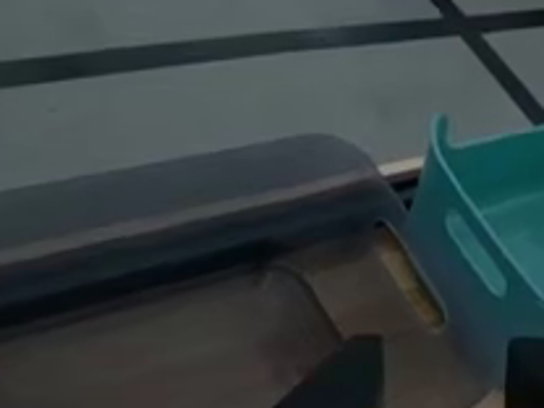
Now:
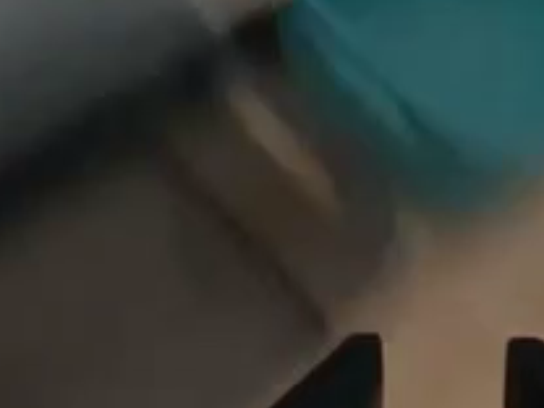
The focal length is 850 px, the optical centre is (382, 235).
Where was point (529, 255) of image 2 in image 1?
out of view
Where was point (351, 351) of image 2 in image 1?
on the gripper
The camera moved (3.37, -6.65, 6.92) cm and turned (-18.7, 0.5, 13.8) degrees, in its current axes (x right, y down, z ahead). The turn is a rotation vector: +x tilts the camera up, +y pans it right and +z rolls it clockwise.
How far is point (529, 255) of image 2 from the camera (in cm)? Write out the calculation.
In image 1: out of view, so can't triangulate
Estimated depth ≈ 35.1 cm
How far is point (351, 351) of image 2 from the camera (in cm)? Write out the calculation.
In image 1: it moves with the camera, so can't triangulate
Estimated depth ≈ 9.9 cm
